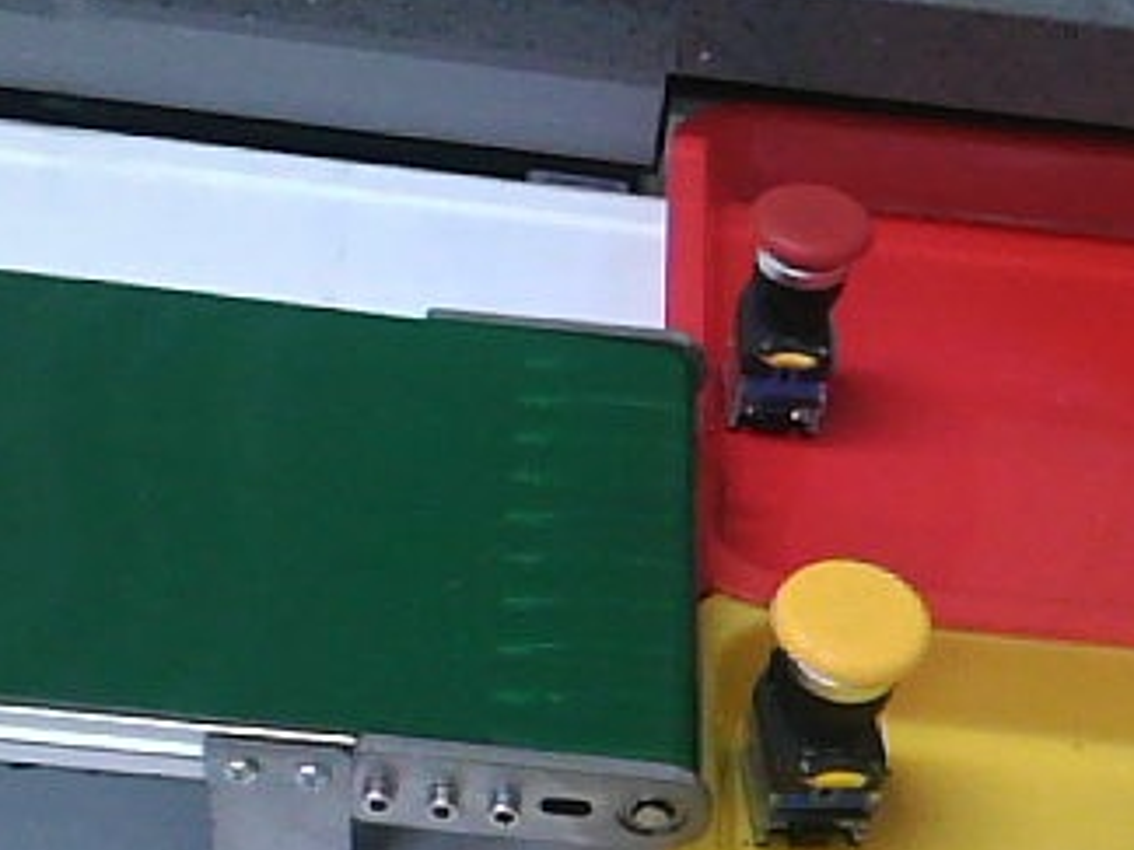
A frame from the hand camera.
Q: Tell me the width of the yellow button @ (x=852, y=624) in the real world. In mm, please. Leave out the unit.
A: 36
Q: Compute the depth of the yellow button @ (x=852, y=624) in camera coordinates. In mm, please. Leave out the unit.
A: 409
